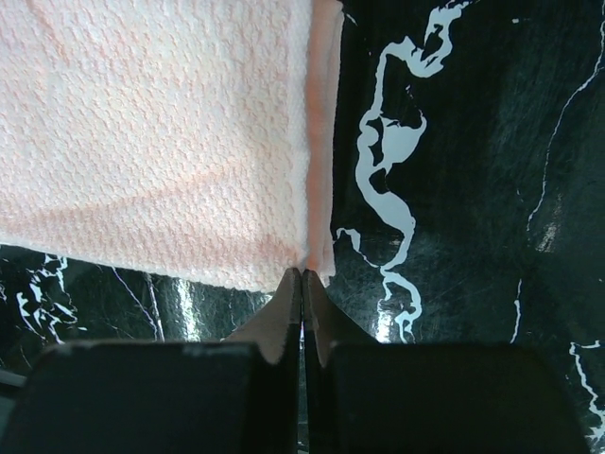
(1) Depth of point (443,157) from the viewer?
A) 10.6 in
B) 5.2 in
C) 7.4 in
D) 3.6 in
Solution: B
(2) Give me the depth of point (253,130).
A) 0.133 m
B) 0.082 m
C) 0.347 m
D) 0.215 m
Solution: A
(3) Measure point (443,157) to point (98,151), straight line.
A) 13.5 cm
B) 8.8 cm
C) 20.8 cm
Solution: A
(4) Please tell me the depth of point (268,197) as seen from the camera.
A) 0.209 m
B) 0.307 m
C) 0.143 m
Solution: C
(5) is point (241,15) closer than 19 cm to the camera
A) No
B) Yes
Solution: B
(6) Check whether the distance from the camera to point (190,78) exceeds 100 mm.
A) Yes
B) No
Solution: A
